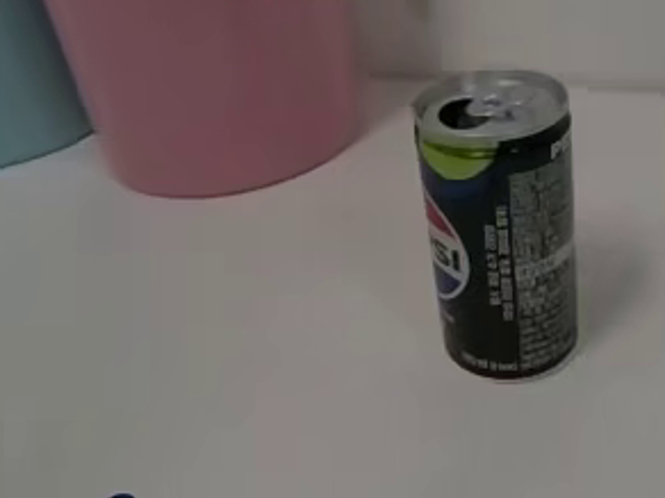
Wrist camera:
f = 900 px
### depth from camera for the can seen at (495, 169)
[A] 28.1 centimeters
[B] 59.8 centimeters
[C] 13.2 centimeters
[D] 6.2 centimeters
[A] 28.1 centimeters

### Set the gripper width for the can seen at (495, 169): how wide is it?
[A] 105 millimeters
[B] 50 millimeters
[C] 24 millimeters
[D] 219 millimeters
[B] 50 millimeters

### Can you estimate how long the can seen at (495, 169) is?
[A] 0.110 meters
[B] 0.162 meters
[A] 0.110 meters

